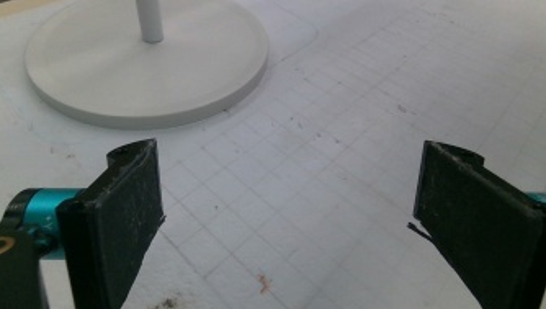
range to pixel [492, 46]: 38.3 centimetres.
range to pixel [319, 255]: 20.5 centimetres.
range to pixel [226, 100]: 27.2 centimetres.
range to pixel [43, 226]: 7.4 centimetres.
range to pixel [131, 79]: 27.1 centimetres.
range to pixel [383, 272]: 20.4 centimetres.
